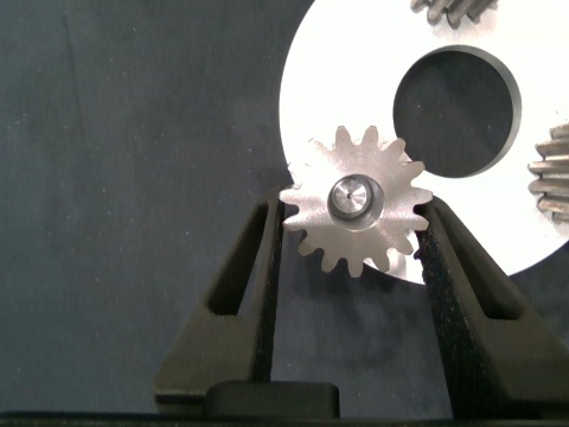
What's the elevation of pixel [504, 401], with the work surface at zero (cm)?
9.8
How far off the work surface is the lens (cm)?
15.7
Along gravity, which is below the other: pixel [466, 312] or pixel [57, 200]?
pixel [57, 200]
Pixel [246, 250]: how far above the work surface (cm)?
6.4
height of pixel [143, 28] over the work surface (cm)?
0.0
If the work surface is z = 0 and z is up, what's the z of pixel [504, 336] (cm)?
8.8
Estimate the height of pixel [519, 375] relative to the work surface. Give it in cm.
9.5
